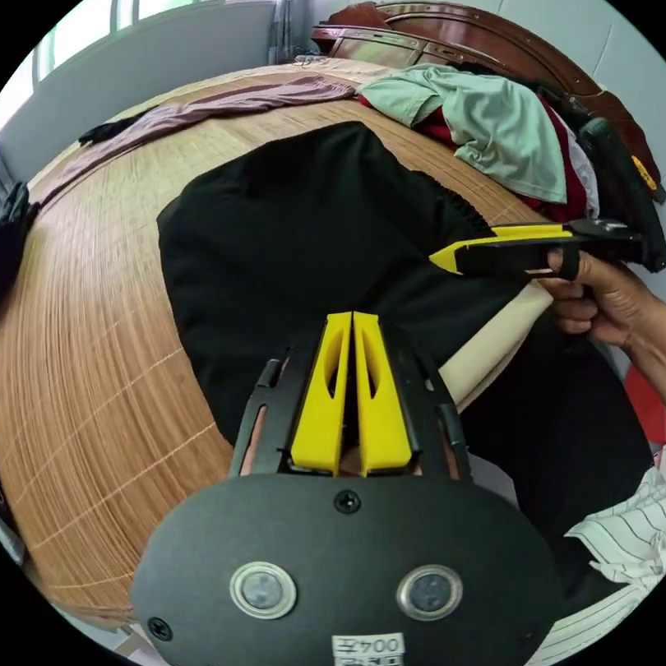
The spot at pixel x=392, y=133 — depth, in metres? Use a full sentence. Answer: In camera coordinates, the spot at pixel x=392, y=133 has a depth of 0.37 m.
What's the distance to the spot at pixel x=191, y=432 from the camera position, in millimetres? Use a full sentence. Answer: The depth of the spot at pixel x=191, y=432 is 140 mm.
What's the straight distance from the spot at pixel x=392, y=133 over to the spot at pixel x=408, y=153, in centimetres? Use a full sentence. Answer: As the crow flies, the spot at pixel x=392, y=133 to the spot at pixel x=408, y=153 is 10 cm.
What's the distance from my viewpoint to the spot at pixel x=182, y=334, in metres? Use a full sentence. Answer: The camera sees the spot at pixel x=182, y=334 at a depth of 0.16 m.
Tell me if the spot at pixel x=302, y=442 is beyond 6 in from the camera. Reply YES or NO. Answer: NO
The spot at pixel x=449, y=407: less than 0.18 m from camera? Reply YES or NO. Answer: YES
